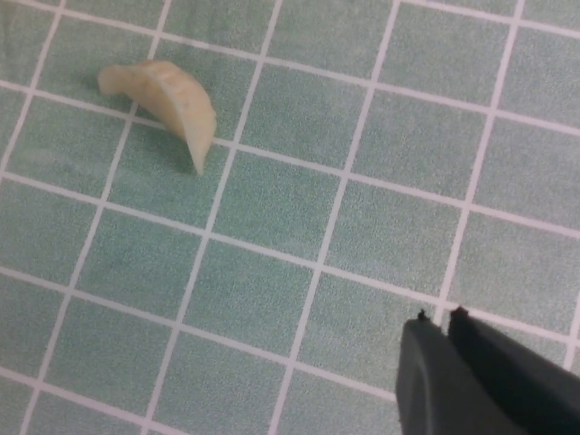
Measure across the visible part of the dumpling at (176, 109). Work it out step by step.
Actual size ~ 4.7 cm
Edge pixels: (123, 65), (212, 139)
Apparent size = sqrt((212 - 123)**2 + (139 - 65)**2) = 116 px
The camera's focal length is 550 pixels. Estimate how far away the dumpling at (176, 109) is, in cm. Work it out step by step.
Depth = focal length * actual size / apparent size = 550 * 4.7 / 116 = 22.3 cm
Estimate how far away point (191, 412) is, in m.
0.222
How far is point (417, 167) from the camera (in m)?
0.224
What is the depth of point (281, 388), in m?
0.219
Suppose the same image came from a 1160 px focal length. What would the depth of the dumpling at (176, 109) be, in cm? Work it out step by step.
Depth = focal length * actual size / apparent size = 1160 * 4.7 / 116 = 47.0 cm
